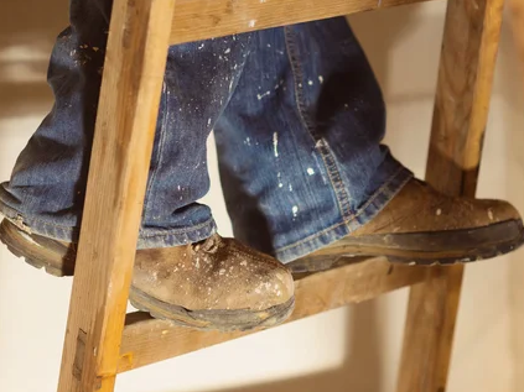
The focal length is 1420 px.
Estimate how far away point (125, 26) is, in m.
1.24
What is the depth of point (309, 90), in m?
1.55
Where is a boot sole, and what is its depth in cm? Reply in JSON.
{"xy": [150, 302], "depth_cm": 138.8}
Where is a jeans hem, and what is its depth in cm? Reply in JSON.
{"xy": [141, 239], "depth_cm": 135.2}
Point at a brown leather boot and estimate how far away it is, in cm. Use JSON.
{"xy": [185, 280], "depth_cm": 136.4}
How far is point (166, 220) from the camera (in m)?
1.36
